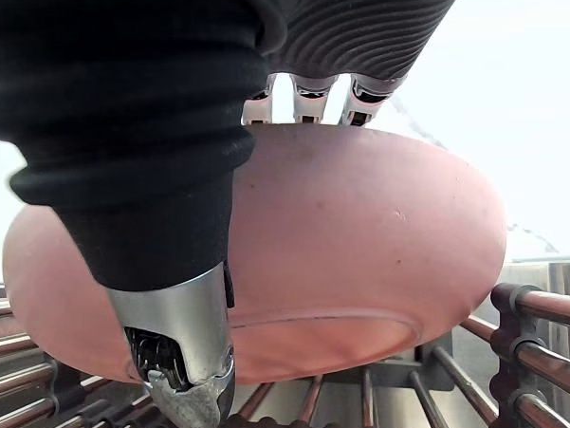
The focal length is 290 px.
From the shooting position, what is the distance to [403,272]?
4.26 inches

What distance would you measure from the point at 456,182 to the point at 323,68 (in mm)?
68

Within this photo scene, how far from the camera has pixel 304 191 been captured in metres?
0.09

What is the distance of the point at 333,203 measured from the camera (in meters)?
0.09

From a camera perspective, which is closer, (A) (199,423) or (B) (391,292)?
(A) (199,423)

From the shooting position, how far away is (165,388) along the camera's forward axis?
65 mm

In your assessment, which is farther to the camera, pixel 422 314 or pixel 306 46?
pixel 422 314

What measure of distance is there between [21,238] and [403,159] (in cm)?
13.6

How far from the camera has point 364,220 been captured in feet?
0.32

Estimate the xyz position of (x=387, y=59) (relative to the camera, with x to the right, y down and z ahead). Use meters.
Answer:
(0.026, -0.040, 0.077)

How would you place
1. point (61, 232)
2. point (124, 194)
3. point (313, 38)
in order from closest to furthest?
point (124, 194), point (313, 38), point (61, 232)

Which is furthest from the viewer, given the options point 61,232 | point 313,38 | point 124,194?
point 61,232

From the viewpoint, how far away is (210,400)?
69 mm

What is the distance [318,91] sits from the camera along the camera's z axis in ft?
0.33

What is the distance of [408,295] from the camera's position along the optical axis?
0.11 m

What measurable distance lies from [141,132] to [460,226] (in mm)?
115

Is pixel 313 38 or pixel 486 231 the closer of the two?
pixel 313 38

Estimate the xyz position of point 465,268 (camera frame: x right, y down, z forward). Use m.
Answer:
(0.071, 0.021, 0.116)

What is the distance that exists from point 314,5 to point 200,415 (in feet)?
0.32

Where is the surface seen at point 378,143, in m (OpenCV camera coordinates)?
(0.031, -0.024, 0.099)

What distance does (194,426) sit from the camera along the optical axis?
0.07m

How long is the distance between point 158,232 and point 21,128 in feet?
0.08
